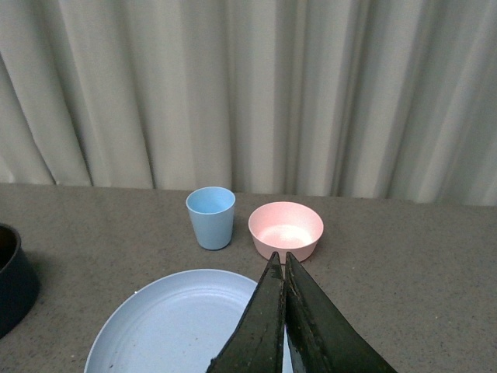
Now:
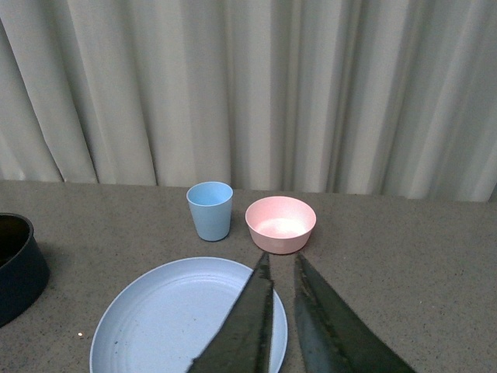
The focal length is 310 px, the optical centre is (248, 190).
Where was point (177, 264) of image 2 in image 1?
[177, 277]
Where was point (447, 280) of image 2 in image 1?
[463, 293]
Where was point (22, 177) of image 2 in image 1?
[11, 179]
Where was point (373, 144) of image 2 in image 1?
[381, 146]
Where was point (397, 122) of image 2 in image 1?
[406, 123]
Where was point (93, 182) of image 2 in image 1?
[87, 185]
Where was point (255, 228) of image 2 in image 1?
[259, 235]
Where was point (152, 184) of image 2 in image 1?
[149, 187]
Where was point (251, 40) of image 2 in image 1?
[254, 36]
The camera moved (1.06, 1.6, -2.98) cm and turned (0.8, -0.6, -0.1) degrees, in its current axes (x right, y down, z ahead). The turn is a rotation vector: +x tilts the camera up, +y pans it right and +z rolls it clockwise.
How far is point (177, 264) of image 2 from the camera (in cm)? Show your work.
Match in image 1: (177, 277)
Lens distortion: small
Corrected for the turn = (177, 277) rotated by (-0.8, 0.6, 0.1) degrees = (180, 281)
Disparity in y = 281 - 264 = 17 px
Pixels from centre = 281 - 190 = 91 px
Depth = (focal length * move down - pixels from centre * move ahead) / disparity = (310 * 1.6 - 91 * (-2.98)) / 17 = (496 - (-271.18)) / 17 = 767.18 / 17 = 45.1 cm
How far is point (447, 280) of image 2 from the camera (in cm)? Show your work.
Match in image 1: (463, 293)
Lens distortion: small
Corrected for the turn = (463, 293) rotated by (-0.8, 0.6, 0.1) degrees = (469, 299)
Disparity in x = 469 - 447 = 22 px
Pixels from centre = 469 - 248 = 221 px
Depth = (focal length * move right - pixels from centre * move ahead) / disparity = (310 * 1.06 - 221 * (-2.98)) / 22 = (328.6 - (-658.58)) / 22 = 987.18 / 22 = 44.9 cm
